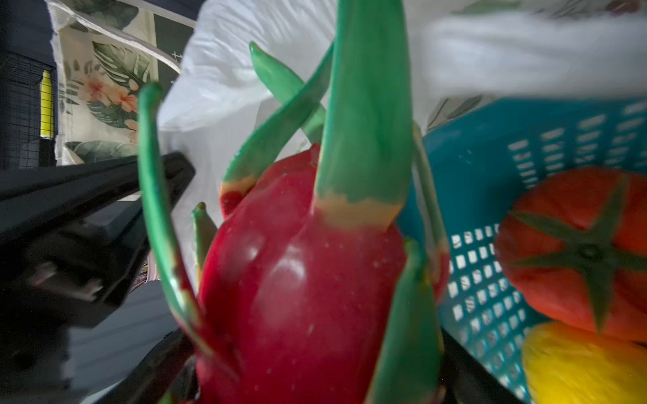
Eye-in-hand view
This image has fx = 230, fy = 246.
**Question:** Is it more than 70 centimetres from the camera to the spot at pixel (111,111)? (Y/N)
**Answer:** N.

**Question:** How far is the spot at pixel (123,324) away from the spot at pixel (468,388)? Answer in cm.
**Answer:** 82 centimetres.

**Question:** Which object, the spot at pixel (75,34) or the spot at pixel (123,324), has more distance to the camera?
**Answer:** The spot at pixel (123,324).

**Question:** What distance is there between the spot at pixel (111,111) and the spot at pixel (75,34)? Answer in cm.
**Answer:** 8 centimetres.

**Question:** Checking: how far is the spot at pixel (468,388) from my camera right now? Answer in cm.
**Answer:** 6 centimetres.

